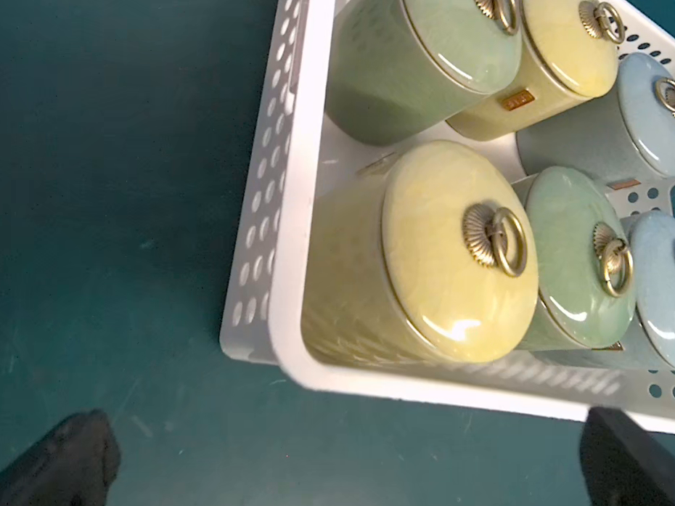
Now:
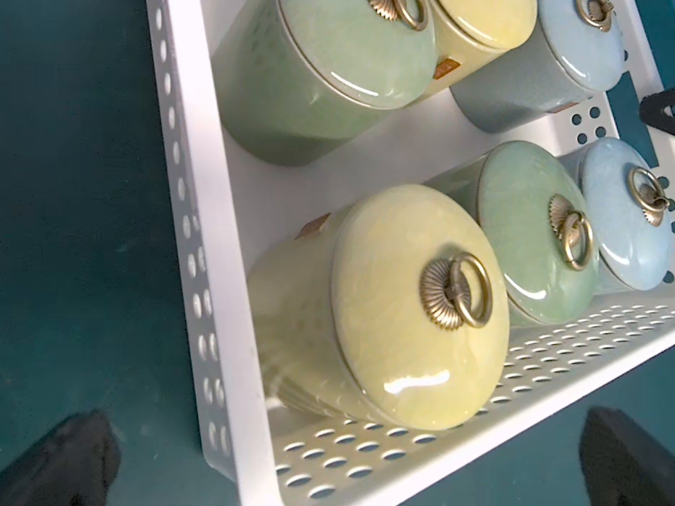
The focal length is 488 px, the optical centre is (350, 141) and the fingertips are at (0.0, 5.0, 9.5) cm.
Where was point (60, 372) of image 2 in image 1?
[88, 367]
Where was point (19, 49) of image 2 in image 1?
[47, 43]
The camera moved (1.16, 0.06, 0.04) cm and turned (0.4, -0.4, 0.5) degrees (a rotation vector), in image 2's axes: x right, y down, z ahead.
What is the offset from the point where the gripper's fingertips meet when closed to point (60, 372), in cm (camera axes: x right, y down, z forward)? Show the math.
Match in image 1: (88, 367)
Lens distortion: small
Without the rotation = (88, 367) rotated by (-0.4, 0.4, -0.5) degrees = (94, 373)
Parallax in x = 94 - 60 = 34 px
Pixels from centre = 94 - 350 = -256 px
Depth = (focal length × move right - pixels from centre × move ahead) / parallax = (488 × 1.16 - (-256) × 0.04) / 34 = (566.08 - (-10.24)) / 34 = 576.32 / 34 = 17.0 cm
Right of the camera ≈ -10.1 cm
Down from the camera ≈ 7.4 cm
Offset = (right, down, depth) - fingertips = (-10.1, 7.4, 17.0) - (0.0, 5.0, 9.5) = (-10.1, 2.4, 7.5) cm
Would the fingertips close on that exact spot? no
